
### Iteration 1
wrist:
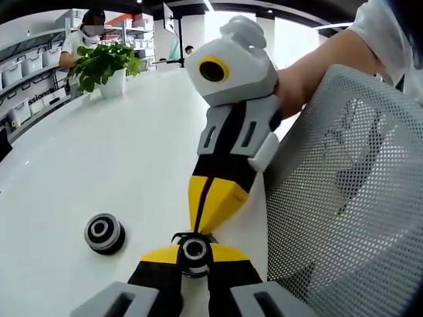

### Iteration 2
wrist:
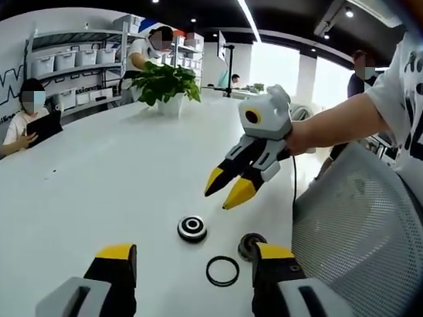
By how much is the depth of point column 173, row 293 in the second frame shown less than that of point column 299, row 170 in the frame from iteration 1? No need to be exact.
46 mm
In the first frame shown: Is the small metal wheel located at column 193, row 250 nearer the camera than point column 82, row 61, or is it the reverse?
the small metal wheel located at column 193, row 250
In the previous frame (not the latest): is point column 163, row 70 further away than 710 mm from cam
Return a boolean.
true
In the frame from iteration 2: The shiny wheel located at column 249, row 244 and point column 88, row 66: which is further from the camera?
point column 88, row 66
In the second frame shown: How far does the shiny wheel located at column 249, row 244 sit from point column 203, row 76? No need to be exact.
5457 mm
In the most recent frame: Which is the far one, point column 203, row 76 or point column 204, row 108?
point column 203, row 76
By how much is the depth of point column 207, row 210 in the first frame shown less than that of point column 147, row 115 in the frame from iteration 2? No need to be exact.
723 mm
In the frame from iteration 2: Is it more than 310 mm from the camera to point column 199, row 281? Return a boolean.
false
